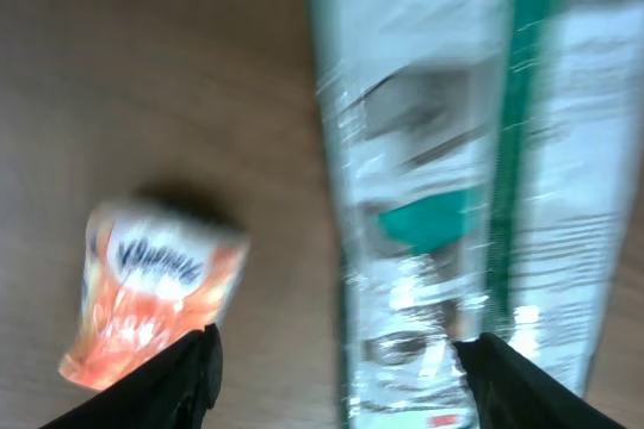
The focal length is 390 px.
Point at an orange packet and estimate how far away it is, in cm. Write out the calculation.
Pixel: (165, 260)
Opposite edges: (84, 284), (209, 322)
Apparent size = sqrt((209 - 84)**2 + (322 - 284)**2) = 131 px
True size ~ 4.9 cm
Depth = focal length * true size / apparent size = 390 * 4.9 / 131 = 14.6 cm
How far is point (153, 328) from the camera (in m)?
0.147
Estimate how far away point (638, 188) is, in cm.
18.4
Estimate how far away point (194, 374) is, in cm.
8.5
